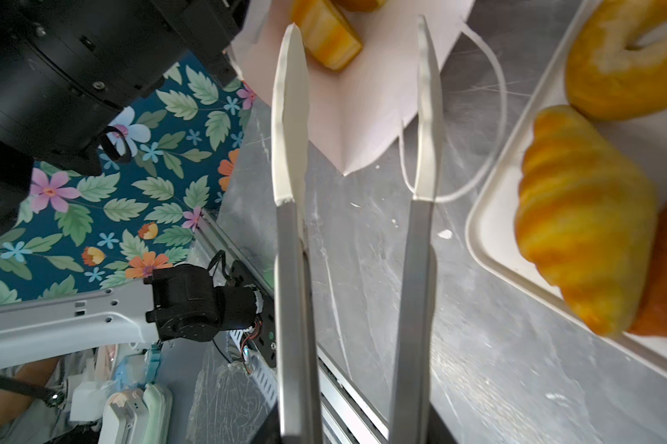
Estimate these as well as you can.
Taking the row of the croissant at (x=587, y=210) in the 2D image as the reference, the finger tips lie below it.
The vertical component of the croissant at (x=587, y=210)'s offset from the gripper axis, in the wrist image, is 3.3 centimetres up.
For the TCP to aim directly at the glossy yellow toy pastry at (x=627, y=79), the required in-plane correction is 17.3 centimetres to the right and 9.5 centimetres up.
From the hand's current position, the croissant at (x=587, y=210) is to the right.
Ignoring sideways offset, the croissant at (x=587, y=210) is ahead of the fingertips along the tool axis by 8.8 centimetres.
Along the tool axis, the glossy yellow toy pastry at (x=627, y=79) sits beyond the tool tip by 14.0 centimetres.
